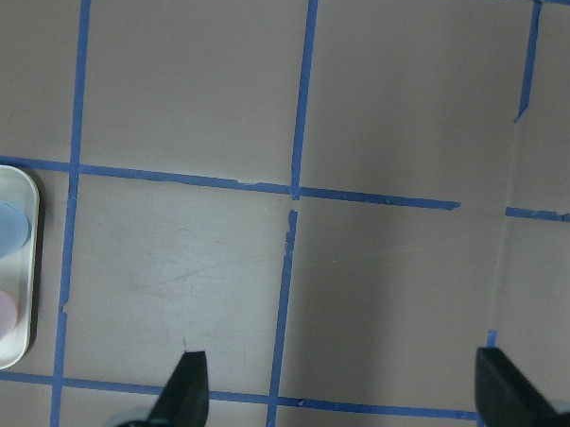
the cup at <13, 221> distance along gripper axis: 30.2cm
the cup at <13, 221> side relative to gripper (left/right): Left
